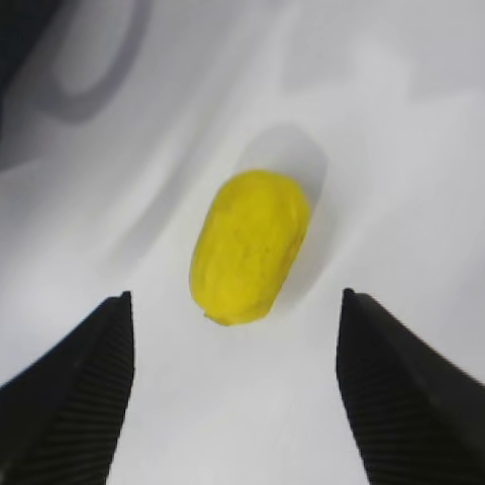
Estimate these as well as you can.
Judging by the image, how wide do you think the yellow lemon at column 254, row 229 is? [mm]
38 millimeters.
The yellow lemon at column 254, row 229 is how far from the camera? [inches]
7.3 inches.
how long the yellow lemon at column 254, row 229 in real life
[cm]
6.4 centimeters.
